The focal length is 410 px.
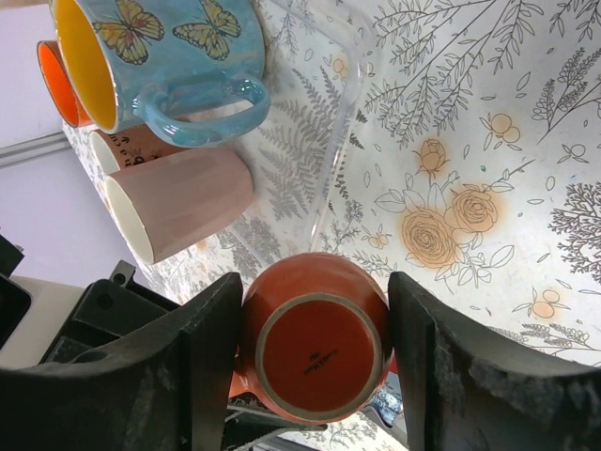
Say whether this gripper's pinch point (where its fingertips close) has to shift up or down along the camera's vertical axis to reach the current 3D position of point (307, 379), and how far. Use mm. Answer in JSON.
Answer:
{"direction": "down", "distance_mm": 27}

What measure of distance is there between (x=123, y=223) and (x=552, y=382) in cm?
37.3

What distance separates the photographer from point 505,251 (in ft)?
0.734

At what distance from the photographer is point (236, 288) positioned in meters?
0.130

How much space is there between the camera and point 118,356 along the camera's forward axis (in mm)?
74

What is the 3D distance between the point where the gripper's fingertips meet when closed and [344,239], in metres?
0.180

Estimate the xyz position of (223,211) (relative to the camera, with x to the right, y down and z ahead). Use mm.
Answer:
(-68, -12, 366)

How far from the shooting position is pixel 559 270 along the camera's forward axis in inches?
8.07

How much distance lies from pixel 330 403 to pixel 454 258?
0.160 m

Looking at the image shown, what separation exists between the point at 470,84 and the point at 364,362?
0.501 feet

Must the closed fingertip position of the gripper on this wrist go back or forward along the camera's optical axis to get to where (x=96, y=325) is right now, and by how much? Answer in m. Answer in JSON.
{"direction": "forward", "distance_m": 0.042}

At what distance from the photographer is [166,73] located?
251mm

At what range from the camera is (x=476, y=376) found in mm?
64

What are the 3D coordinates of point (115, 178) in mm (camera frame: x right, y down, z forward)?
(-144, -36, 322)

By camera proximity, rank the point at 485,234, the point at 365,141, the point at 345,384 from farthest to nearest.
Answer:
the point at 365,141 > the point at 485,234 > the point at 345,384

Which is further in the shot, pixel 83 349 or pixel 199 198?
pixel 199 198

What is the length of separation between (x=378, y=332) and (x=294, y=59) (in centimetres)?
22.1

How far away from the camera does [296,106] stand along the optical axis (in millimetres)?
304

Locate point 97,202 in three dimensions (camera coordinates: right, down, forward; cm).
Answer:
(-44.5, -5.0, 90.6)

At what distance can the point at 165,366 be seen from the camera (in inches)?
2.96

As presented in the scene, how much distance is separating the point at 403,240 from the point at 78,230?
2.659 ft

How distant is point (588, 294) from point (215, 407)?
0.633 ft

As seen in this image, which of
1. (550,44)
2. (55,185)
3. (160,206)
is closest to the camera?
(550,44)

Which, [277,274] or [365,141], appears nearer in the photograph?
[277,274]

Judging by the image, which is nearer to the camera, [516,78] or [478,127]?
[516,78]

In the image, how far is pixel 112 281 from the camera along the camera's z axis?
0.200 meters

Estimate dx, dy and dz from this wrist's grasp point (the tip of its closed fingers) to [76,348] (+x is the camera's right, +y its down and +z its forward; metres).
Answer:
(-0.106, 0.035, 0.035)
